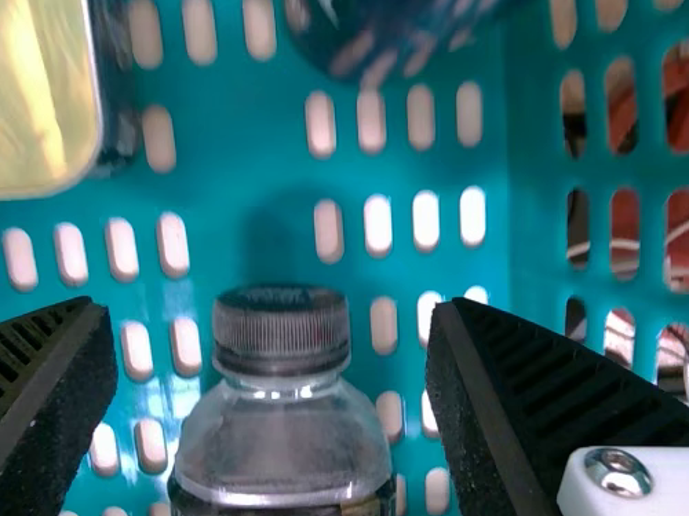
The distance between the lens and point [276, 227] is 0.192 meters.
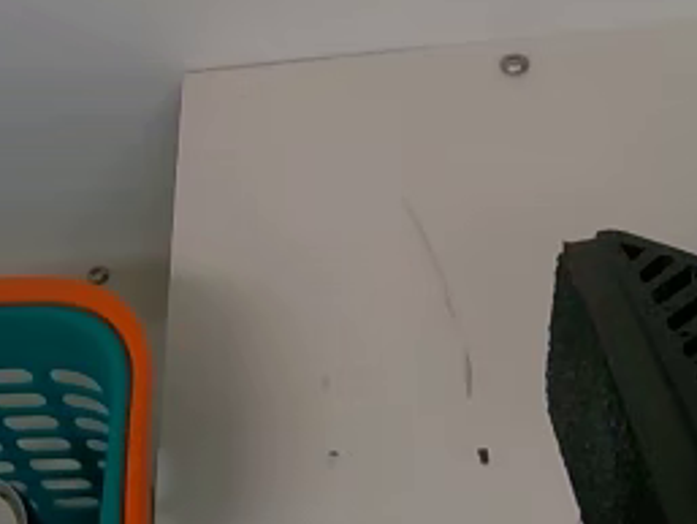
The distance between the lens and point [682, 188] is 0.474 meters.
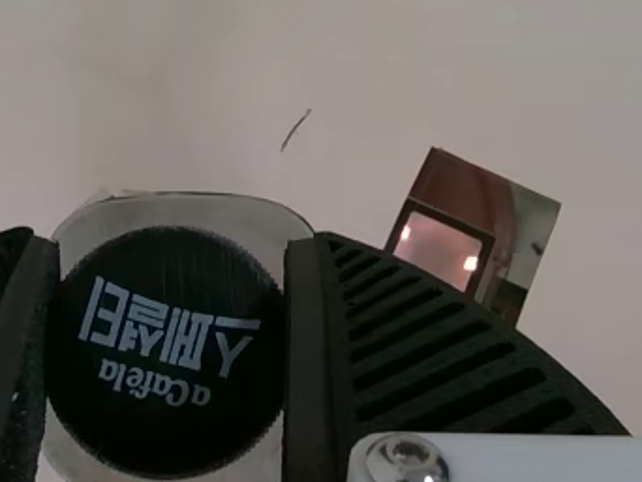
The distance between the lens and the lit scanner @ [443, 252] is 0.314 meters.
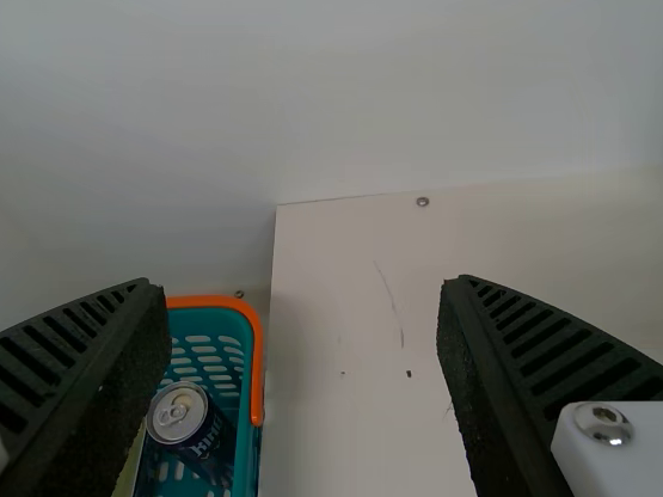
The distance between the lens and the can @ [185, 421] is 0.392 meters.
